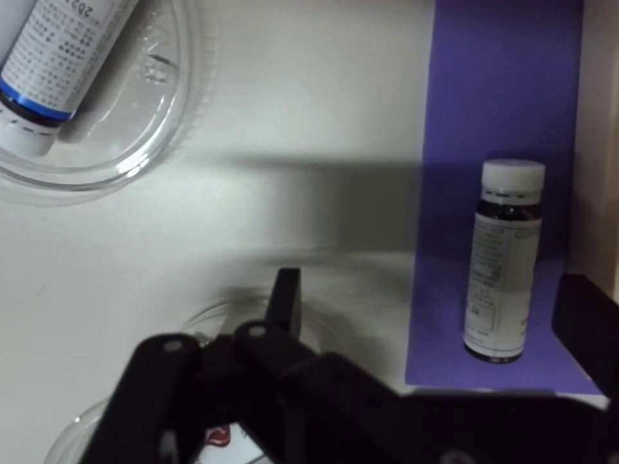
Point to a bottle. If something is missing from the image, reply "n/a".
(x=503, y=284)
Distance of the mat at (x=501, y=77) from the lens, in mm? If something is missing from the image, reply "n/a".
The estimated depth of the mat at (x=501, y=77) from the camera is 172 mm.
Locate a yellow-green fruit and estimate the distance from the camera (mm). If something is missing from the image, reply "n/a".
n/a
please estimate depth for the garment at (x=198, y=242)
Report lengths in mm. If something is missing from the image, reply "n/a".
n/a
